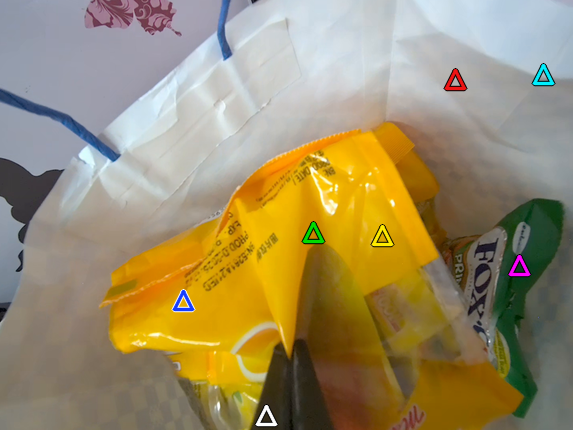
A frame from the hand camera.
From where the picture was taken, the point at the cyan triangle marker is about 10.6 cm away.
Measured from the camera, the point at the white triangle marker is 6.5 cm away.
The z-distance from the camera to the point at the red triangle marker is 14.6 cm.
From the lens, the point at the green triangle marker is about 9.6 cm away.
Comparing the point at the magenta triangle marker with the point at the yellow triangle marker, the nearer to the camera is the point at the yellow triangle marker.
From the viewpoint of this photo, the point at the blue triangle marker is 9.9 cm away.
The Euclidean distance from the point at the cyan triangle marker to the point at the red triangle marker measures 4.5 cm.
